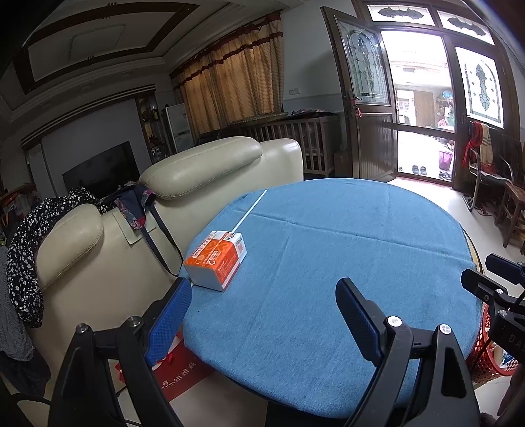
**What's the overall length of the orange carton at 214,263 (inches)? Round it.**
~6 inches.

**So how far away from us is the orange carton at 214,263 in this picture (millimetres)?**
~391 millimetres.

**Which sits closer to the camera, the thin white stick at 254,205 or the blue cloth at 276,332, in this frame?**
The blue cloth.

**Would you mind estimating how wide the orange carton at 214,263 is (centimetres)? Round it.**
~10 centimetres.

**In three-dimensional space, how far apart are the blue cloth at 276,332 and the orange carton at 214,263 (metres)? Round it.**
~0.18 metres.

